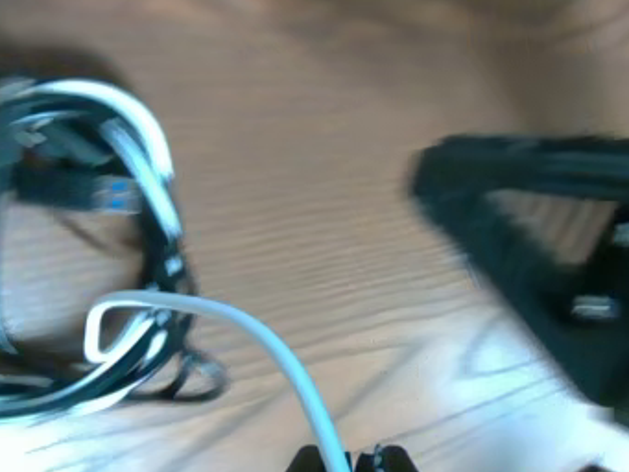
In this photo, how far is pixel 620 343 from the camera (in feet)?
0.441

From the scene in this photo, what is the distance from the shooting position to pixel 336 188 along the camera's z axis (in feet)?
1.026

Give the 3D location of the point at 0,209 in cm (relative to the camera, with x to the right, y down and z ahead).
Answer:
(-11.1, -0.9, 22.0)

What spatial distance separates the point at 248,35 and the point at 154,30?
0.140ft

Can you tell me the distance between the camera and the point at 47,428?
0.795ft

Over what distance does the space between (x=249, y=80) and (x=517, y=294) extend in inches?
6.62

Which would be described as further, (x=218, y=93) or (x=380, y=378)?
(x=380, y=378)

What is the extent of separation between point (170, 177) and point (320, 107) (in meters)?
0.086

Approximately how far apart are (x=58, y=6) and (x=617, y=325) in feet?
0.688

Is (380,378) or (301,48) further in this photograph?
(380,378)

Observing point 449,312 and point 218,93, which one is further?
point 449,312

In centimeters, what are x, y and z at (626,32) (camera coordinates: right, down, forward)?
(24.6, -16.1, 46.4)

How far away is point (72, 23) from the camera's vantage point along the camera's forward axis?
225mm

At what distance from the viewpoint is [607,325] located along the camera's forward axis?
13.7 centimetres

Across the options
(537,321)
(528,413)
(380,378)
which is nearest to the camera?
(537,321)

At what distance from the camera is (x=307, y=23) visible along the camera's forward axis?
0.285 metres

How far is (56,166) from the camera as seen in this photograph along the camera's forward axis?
223mm

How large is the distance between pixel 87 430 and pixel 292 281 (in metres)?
0.115

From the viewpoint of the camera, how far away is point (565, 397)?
0.510 m

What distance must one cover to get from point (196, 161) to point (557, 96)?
283mm

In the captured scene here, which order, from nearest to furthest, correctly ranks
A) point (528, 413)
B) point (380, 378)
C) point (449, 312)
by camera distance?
1. point (380, 378)
2. point (449, 312)
3. point (528, 413)

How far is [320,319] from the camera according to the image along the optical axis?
1.051ft

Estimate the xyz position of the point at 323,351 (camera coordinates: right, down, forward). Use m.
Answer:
(0.005, 0.063, 0.326)
